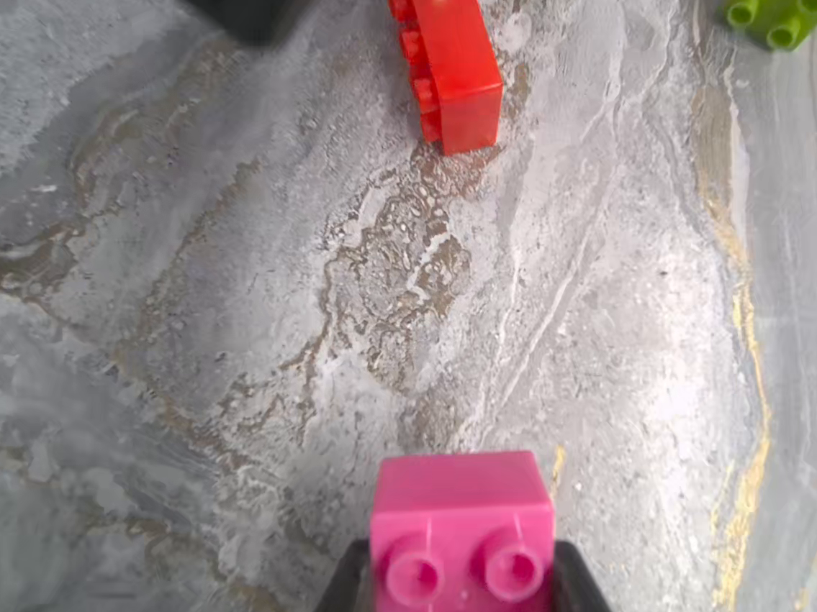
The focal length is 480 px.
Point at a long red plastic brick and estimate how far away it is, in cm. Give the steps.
Location: (446, 47)
Edge pixels: (403, 54), (487, 32)
Size in pixels = √((487 - 403)² + (54 - 32)²) = 87 px
Actual size ≈ 2.6 cm
Depth = focal length × actual size / size in pixels = 480 × 2.6 / 87 = 14.3 cm
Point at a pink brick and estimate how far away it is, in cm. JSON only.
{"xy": [461, 530], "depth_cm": 8.2}
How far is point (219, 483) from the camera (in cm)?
14.3
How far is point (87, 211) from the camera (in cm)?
15.9
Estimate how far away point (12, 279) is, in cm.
15.4
